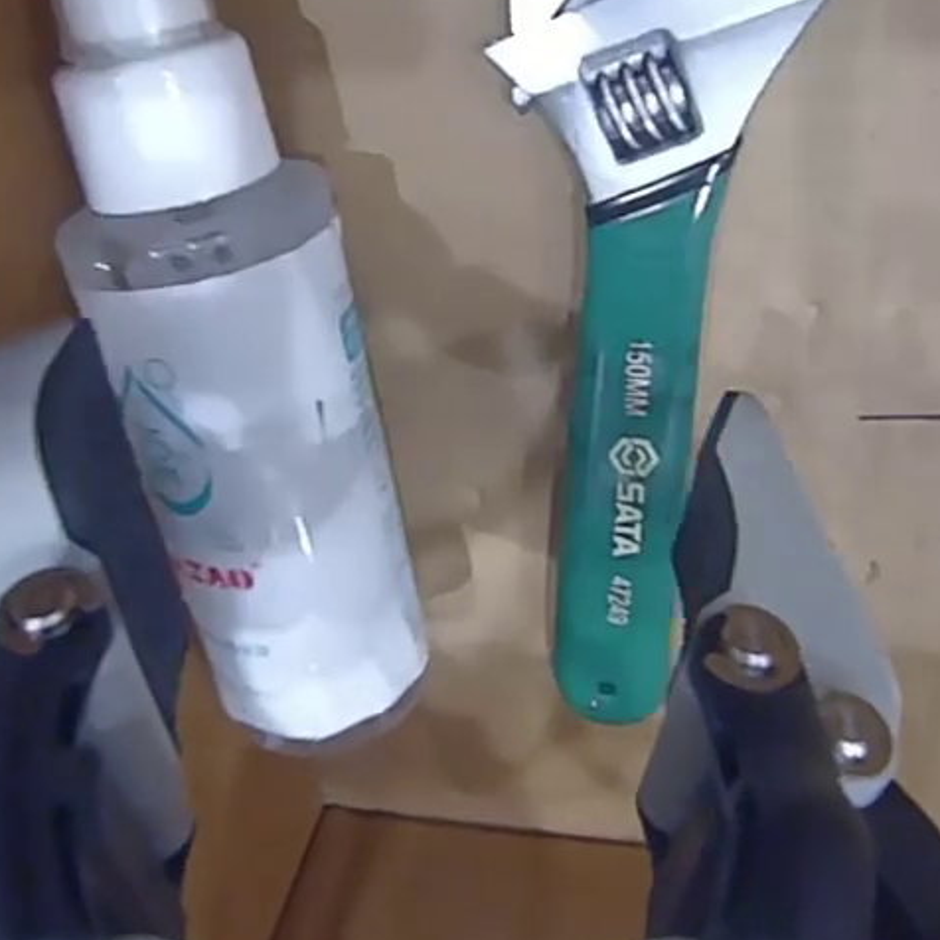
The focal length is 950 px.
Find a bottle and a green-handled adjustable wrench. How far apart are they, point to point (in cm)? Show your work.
Bottle: pixel (206, 247), depth ≈ 12.9 cm
Green-handled adjustable wrench: pixel (646, 74), depth ≈ 13.1 cm
Offset in the image plane ≈ 6.6 cm
Depth offset = 13.1 - 12.9 = 0.2 cm
Straight-line distance = √(offset in the image plane² + depth offset²) = √(6.6² + 0.2²) = 6.6 cm
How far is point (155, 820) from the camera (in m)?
0.092
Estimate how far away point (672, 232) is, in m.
0.142
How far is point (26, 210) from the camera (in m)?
0.147
